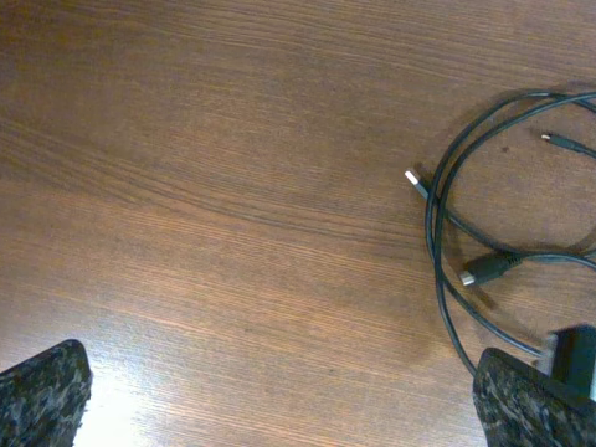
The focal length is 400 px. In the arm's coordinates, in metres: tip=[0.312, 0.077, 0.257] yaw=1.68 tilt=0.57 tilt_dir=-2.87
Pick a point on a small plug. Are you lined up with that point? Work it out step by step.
Small plug: pixel (486, 267)
Going straight down, the gripper lands at: (319, 292)
Error right in the image ~ 0.142 m
Error up in the image ~ 0.023 m
Image right, in the arm's axes = (cos(yaw), sin(yaw)) = (cos(1.68), sin(1.68)) = (-0.109, 0.994)
Image up, in the arm's axes = (-sin(yaw), cos(yaw)) = (-0.994, -0.109)
Move = error right * image right + error up * image up = 0.142 * (-0.109, 0.994) + 0.023 * (-0.994, -0.109) = (-0.038, 0.139) m
New position = tip + move = (0.312, 0.077) + (-0.038, 0.139) = (0.274, 0.216) m
Distance to move = sqrt((-0.038)**2 + 0.139**2) = 0.144 m
Lined up (within 0.02 m)? 0.144 >= 0.02, so no
